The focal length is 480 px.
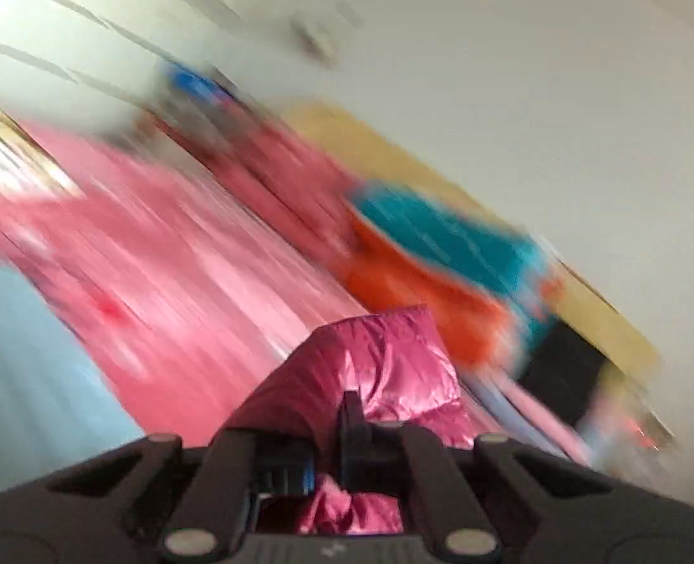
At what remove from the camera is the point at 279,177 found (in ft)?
5.09

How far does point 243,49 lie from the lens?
240.7 cm

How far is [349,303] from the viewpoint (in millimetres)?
1375

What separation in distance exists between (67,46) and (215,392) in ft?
6.42

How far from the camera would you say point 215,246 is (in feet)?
3.55

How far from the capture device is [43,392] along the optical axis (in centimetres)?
31.1

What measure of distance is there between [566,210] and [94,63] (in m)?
2.19

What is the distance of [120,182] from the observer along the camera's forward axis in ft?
3.42

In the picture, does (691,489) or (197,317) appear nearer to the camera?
(197,317)

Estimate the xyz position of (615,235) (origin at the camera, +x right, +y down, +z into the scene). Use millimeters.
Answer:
(1056, -187, 1664)

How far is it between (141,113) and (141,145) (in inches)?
11.16

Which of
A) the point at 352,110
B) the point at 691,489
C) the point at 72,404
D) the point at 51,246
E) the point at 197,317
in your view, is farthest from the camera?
the point at 352,110

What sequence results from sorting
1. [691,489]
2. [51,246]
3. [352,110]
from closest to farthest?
[51,246]
[691,489]
[352,110]

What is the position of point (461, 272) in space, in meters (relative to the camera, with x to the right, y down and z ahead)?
(0.302, -0.026, 1.245)

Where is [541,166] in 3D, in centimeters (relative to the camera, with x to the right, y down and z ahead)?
(79.2, -47.1, 179.7)

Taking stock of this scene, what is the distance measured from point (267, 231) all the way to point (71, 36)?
1350mm

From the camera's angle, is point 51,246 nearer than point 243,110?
Yes

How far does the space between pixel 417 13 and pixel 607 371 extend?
5.905 ft

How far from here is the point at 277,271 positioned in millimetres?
1236

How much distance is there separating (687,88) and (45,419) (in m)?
2.30

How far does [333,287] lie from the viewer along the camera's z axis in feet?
4.68

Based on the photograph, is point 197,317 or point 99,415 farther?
point 197,317

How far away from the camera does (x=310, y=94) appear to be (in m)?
2.22
